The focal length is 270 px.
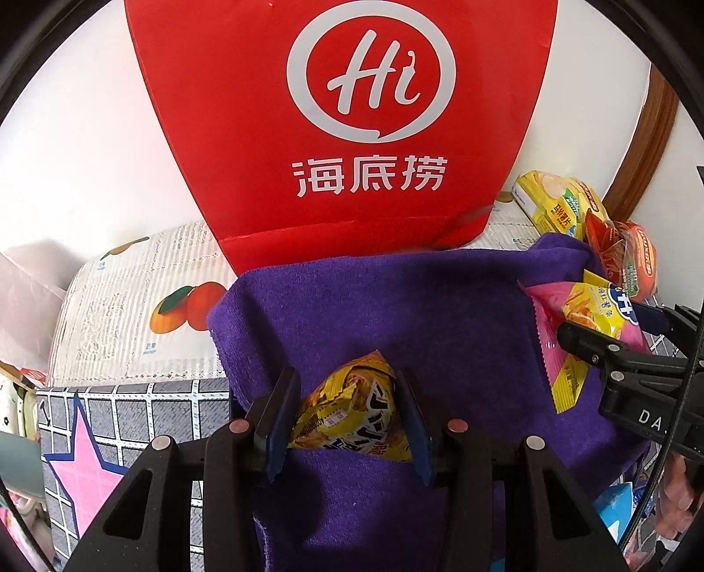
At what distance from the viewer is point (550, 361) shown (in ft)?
0.524

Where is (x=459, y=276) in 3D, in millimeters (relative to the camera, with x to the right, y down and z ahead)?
(84, -22, 191)

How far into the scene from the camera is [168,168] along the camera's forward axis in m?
0.205

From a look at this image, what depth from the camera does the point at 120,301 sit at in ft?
0.684

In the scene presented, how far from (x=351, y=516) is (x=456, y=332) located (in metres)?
0.144

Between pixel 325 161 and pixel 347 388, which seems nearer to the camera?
pixel 347 388

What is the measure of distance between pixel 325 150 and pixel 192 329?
169 mm

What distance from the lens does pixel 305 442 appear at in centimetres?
9.7

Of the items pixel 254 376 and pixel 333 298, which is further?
pixel 333 298

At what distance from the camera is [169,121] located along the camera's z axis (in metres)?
0.091

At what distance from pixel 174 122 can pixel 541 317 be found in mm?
268

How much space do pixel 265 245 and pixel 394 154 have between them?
0.110m

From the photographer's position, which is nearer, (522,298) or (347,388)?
(347,388)

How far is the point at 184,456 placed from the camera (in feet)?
0.204

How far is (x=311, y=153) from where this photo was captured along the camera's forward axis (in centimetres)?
13.2

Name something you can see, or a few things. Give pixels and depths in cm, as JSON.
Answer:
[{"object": "yellow packet", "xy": [352, 417], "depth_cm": 8.6}]

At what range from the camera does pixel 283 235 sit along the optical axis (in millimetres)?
184

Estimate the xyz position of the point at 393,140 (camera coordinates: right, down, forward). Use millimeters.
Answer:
(25, -91, 129)
